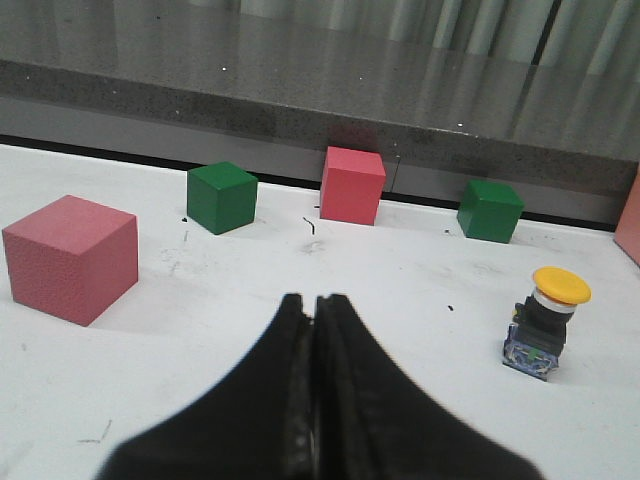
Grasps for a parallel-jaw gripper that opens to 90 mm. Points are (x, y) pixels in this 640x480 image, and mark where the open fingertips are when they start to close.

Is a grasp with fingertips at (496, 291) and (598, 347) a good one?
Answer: Yes

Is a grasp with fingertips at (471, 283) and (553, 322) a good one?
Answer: No

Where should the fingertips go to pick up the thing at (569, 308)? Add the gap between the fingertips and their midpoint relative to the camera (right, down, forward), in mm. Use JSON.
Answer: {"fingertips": [[505, 295], [591, 336]], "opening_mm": 61, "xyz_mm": [163, 70, 356]}

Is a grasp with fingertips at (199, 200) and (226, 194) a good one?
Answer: No

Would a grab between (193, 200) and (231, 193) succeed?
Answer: No

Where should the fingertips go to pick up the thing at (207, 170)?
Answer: [[179, 195], [261, 210]]

